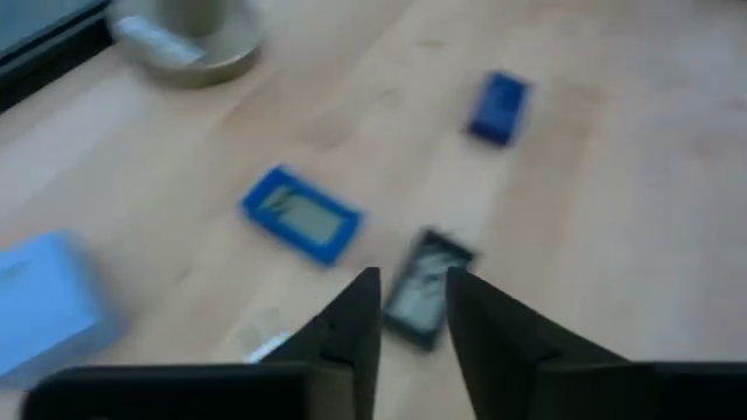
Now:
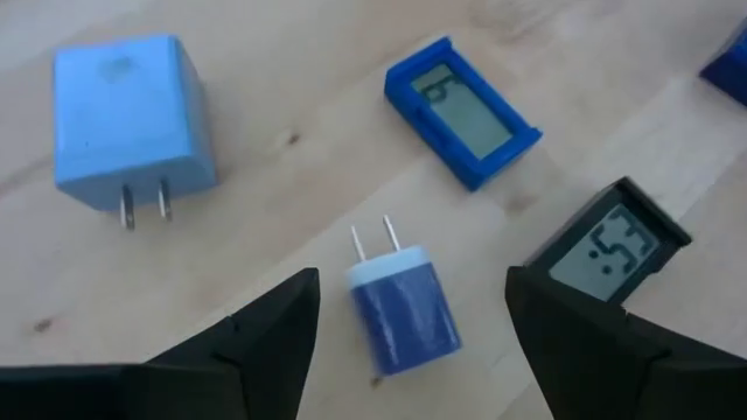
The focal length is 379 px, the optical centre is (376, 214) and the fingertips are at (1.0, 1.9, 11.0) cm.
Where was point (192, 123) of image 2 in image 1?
[92, 295]
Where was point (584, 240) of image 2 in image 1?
[408, 280]
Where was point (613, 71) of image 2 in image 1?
[406, 145]
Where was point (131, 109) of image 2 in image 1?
[34, 303]
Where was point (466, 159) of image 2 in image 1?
[315, 247]
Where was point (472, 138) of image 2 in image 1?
[314, 231]
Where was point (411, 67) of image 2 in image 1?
[257, 194]
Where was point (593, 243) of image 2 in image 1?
[415, 280]
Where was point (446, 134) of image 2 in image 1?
[294, 236]
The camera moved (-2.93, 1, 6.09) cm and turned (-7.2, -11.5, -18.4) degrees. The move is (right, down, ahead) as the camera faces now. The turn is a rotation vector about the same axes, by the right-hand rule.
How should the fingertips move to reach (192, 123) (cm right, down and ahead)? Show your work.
Match in image 1: (92, 295)
Lens distortion: small
Without the rotation = (92, 295) rotated by (7.2, 11.5, 18.4) degrees = (194, 170)
Disparity in y = 170 - 123 = 47 px
Pixels from centre = 170 - 214 = -44 px
Depth = (focal length · move down - pixels from centre · move ahead) / disparity = (379 · 1 - (-44) · 6.09) / 47 = (379 - (-267.96)) / 47 = 646.96 / 47 = 13.8 cm
Right of the camera = (x - centre x) · depth / focal length = (192 - 376) · 13.8 / 379 = -6.7 cm
Down from the camera = (y - centre y) · depth / focal length = (123 - 214) · 13.8 / 379 = -3.3 cm
Offset = (right, down, depth) - fingertips = (-6.7, -3.3, 13.8) - (1.0, 1.9, 11.0) = (-7.7, -5.2, 2.8) cm
Between the fingers? no
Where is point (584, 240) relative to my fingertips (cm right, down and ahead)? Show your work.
Match in image 1: (408, 280)
Lens distortion: small
Without the rotation = (408, 280) rotated by (7.2, 11.5, 18.4) degrees = (469, 253)
Disparity in x = 469 - 584 = -115 px
Pixels from centre = 469 - 376 = 93 px
Depth = (focal length · move right - pixels from centre · move ahead) / disparity = (379 · (-2.93) - 93 · 6.09) / (-115) = (-1110.47 - 566.37) / (-115) = -1676.84 / (-115) = 14.6 cm
Right of the camera = (x - centre x) · depth / focal length = (584 - 376) · 14.6 / 379 = 8.0 cm
Down from the camera = (y - centre y) · depth / focal length = (240 - 214) · 14.6 / 379 = 1.0 cm
Offset = (right, down, depth) - fingertips = (8.0, 1.0, 14.6) - (1.0, 1.9, 11.0) = (7.0, -0.9, 3.6) cm
Between the fingers? no
